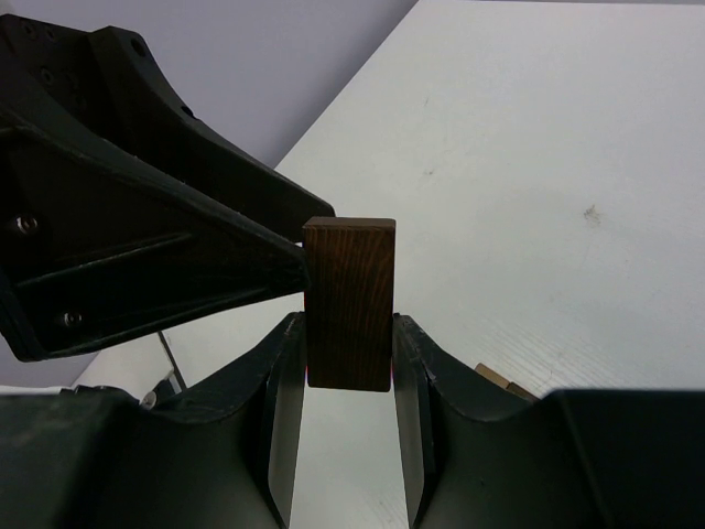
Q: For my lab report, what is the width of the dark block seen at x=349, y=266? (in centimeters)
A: 2.9
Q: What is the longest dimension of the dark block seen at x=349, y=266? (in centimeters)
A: 6.0
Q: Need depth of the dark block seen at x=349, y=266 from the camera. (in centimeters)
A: 13.9
